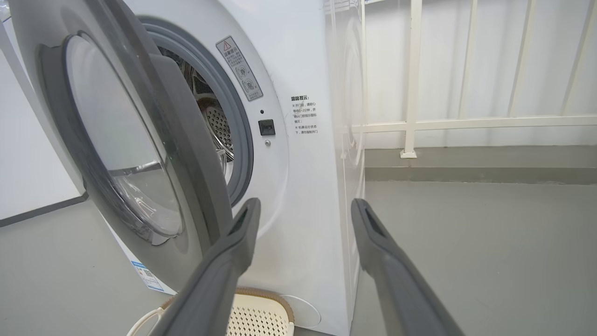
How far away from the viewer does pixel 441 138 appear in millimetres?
1024

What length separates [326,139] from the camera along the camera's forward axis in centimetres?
27.3

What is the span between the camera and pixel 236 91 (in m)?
0.303

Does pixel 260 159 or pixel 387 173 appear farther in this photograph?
pixel 387 173

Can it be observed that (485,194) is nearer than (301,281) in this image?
No

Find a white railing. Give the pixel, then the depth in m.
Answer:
(467,123), 0.918 m

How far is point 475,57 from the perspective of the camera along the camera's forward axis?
0.838 meters

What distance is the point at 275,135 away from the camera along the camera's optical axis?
31.2 cm

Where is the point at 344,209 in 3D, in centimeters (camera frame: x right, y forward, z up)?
(7.0, 33.5, -6.1)

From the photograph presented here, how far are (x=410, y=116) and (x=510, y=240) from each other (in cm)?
55.2

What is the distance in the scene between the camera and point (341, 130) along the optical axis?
0.293 m

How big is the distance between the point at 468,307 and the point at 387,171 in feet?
1.916

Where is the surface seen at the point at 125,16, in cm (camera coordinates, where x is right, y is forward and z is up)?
(-11.3, 14.3, 10.0)

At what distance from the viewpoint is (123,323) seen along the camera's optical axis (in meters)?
0.564

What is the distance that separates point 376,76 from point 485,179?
1.960 feet

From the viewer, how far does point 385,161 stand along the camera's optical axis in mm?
1004

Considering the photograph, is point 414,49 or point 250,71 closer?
point 250,71

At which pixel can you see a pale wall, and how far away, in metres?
[536, 61], 0.785 metres

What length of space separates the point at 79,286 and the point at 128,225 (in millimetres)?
567
